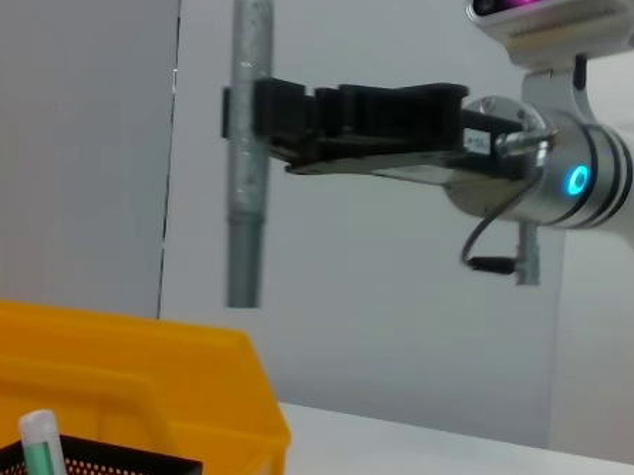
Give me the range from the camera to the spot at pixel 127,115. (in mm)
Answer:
about 806 mm
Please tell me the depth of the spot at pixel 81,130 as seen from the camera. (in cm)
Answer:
about 73.9 cm
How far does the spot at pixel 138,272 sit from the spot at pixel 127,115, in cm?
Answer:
about 15.7 cm
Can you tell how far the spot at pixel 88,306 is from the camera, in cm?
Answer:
about 77.7 cm
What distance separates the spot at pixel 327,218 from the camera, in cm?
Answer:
about 87.9 cm
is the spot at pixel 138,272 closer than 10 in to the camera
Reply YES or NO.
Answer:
NO
